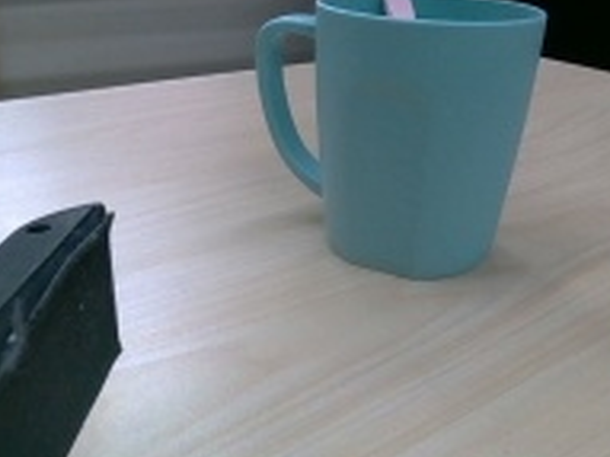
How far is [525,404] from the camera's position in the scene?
0.208 metres

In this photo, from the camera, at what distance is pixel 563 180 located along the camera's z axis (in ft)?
1.242

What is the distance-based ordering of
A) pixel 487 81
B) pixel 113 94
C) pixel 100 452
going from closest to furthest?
pixel 100 452, pixel 487 81, pixel 113 94

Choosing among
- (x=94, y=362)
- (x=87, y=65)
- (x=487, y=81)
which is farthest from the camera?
(x=87, y=65)

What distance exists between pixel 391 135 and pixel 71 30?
136.0 centimetres

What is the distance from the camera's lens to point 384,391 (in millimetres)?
211

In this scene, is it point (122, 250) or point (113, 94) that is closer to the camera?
point (122, 250)

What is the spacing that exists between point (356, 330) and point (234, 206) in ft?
0.384

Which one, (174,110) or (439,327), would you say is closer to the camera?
(439,327)

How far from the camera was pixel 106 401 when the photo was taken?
0.667 feet

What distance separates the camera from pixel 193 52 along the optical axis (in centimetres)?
164.0

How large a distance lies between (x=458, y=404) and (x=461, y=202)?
0.265 feet

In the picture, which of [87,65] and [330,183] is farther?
[87,65]

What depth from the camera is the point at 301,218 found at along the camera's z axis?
322 millimetres

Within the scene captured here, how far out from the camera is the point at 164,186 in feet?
1.153

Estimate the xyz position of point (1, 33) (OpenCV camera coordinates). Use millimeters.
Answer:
(-602, -388, 1359)

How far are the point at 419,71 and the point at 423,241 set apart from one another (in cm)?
6.7

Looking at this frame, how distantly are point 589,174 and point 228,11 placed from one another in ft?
4.586

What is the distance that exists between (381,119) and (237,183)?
0.439 ft

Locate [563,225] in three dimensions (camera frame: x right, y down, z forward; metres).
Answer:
(0.122, -0.002, 0.326)

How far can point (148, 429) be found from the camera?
0.635ft

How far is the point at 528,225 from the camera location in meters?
0.325

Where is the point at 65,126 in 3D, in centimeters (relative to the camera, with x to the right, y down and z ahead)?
(-15.3, -6.6, 44.0)
